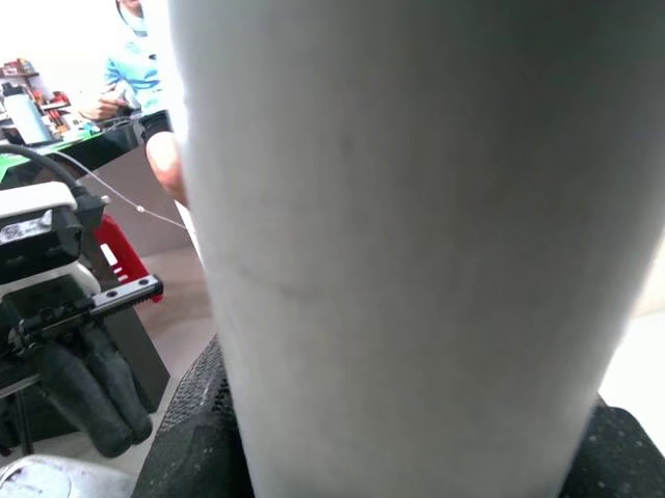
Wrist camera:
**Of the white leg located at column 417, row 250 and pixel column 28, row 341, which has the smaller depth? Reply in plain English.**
Between the white leg located at column 417, row 250 and pixel column 28, row 341, the lens is nearest to the white leg located at column 417, row 250.

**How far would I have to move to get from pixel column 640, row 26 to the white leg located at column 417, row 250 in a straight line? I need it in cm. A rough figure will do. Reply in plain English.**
The white leg located at column 417, row 250 lies at a distance from pixel column 640, row 26 of about 3 cm.

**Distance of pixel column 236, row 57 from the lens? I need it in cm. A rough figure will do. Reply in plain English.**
Pixel column 236, row 57 has a depth from the camera of 4 cm.

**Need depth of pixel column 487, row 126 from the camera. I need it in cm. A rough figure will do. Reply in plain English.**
The camera is separated from pixel column 487, row 126 by 4 cm.

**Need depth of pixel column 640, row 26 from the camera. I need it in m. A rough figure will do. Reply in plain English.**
From where the picture was taken, pixel column 640, row 26 is about 0.04 m away.

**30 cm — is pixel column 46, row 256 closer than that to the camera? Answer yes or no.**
Yes

